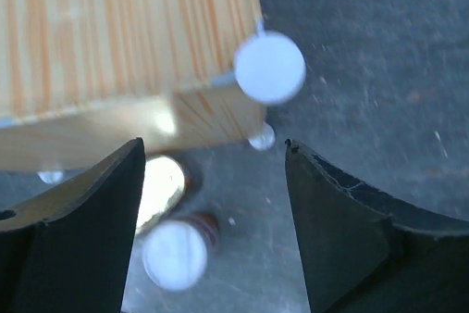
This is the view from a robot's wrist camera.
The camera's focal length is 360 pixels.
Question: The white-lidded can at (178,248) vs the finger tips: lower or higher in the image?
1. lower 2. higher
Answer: 1

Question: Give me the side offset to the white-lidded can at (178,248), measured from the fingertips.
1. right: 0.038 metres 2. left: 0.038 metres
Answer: 2

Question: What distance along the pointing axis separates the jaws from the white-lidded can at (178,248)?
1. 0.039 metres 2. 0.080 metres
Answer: 1

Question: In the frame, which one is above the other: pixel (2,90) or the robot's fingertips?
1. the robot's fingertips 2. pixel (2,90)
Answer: 2

